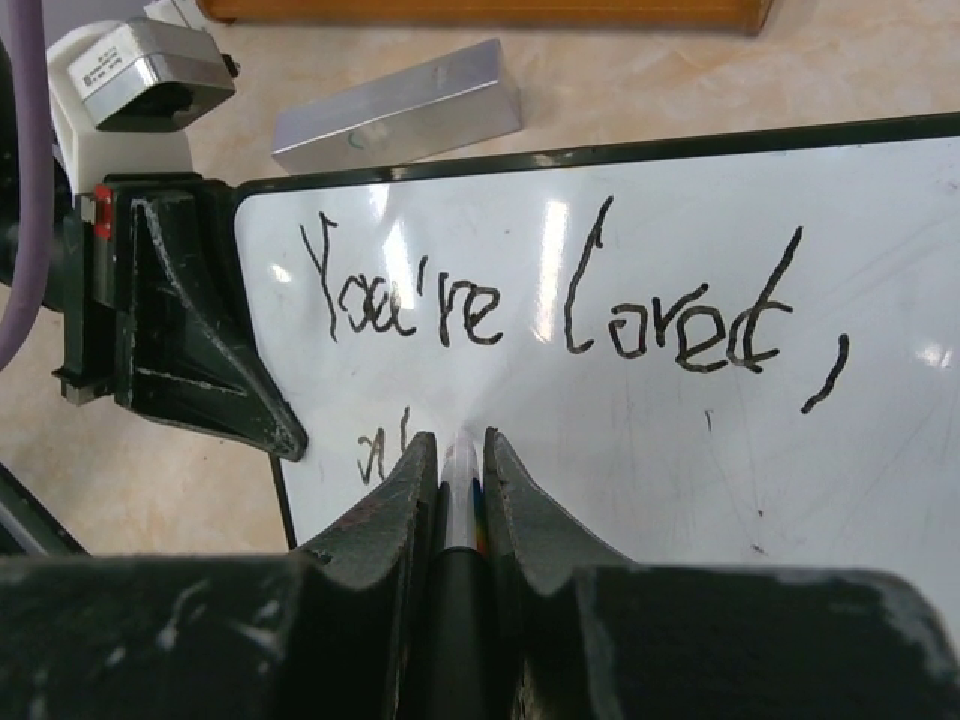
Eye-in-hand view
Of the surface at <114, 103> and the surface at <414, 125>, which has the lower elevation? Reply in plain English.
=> The surface at <414, 125> is lower.
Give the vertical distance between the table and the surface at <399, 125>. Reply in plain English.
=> Its height is 0.033 metres.
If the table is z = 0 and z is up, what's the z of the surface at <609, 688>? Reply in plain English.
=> It's 0.253 metres up.
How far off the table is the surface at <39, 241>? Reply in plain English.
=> It's 0.212 metres up.
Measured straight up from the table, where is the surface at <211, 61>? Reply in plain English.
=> It's 0.174 metres up.
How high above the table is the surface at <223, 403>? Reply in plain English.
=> Its height is 0.103 metres.
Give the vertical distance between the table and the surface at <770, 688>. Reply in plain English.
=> It's 0.250 metres up.
